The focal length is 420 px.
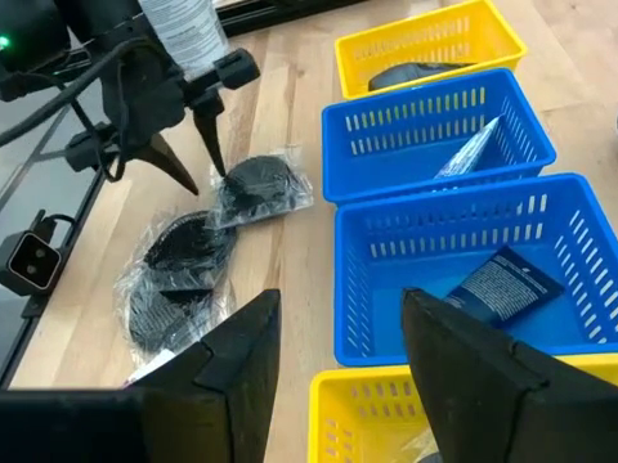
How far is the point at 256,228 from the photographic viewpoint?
14.77 inches

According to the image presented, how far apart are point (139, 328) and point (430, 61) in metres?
0.387

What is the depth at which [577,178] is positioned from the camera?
0.249 m

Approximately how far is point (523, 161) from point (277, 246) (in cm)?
19.9

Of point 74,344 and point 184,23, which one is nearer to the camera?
point 74,344

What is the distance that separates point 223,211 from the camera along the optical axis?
0.387m

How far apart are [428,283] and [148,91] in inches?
9.61

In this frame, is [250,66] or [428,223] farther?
[250,66]

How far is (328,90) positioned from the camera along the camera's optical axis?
1.574 ft

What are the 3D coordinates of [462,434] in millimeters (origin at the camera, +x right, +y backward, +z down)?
(28, -75, 36)

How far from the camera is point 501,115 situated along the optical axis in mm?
334

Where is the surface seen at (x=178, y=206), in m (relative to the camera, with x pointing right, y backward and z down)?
(-0.134, -0.422, -0.026)

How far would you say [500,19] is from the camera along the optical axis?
36.9 cm

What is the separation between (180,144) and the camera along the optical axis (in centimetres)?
49.3

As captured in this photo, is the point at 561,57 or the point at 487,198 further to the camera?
the point at 561,57

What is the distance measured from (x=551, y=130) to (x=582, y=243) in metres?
0.150

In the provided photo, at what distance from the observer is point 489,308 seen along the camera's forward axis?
0.254 metres

